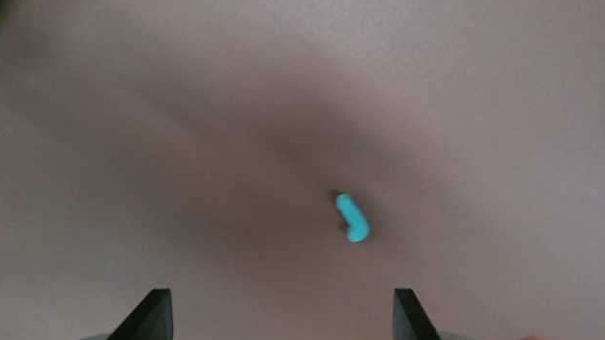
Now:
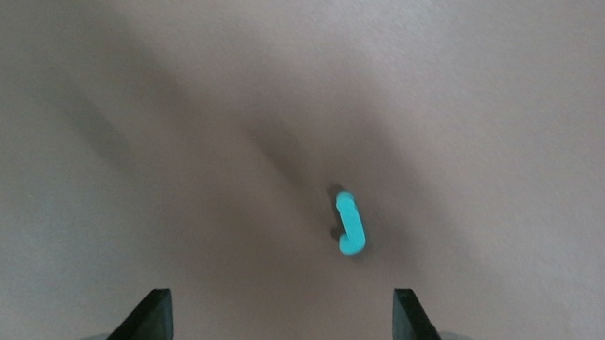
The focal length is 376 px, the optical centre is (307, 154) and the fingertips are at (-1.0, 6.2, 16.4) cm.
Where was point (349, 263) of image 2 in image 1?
[357, 247]
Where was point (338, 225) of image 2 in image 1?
[342, 220]
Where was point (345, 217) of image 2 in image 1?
[348, 214]
